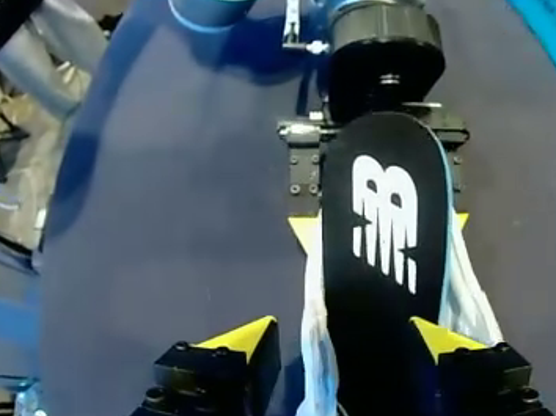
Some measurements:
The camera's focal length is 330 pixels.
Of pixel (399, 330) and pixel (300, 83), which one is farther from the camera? Pixel (300, 83)
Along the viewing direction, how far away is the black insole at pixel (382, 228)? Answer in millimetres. Approx. 140 mm
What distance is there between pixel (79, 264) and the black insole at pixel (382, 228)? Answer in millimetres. Approx. 301 mm
